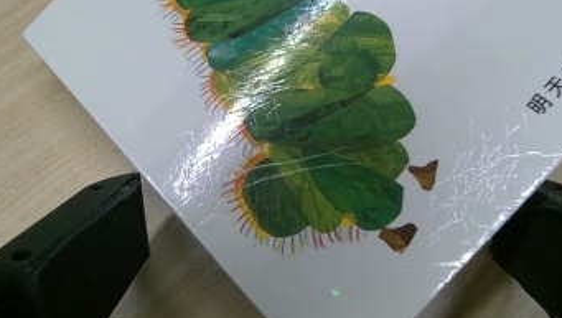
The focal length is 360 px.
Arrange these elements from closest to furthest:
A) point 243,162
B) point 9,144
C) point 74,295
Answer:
1. point 74,295
2. point 243,162
3. point 9,144

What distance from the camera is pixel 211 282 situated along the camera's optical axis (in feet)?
0.312

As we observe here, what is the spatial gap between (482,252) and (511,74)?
0.050m

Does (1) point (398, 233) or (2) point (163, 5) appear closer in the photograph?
(1) point (398, 233)

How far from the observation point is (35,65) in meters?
0.125

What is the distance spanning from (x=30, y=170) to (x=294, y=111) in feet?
0.279

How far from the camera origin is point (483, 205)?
69 millimetres

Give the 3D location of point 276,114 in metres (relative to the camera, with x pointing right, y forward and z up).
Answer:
(-0.001, 0.083, 0.010)

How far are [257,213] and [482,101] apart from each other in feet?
0.173

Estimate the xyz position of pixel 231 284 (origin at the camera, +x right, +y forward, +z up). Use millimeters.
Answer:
(-13, 95, -34)

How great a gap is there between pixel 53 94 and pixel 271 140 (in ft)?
0.277

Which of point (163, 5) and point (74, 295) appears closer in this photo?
point (74, 295)

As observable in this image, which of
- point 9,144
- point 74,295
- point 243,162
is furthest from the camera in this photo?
point 9,144

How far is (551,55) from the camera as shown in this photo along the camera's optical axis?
0.235 feet

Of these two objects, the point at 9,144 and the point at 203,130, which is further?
the point at 9,144

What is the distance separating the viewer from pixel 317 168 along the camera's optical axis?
7.8 cm

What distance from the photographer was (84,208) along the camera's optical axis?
0.223 ft

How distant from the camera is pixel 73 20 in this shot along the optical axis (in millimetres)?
107

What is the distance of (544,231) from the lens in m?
0.069

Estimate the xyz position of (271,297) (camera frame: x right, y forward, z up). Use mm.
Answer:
(-2, 74, -29)

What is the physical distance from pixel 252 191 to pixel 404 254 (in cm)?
3.4

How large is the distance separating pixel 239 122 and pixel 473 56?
5.3 cm

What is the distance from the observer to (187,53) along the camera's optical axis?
0.093 metres
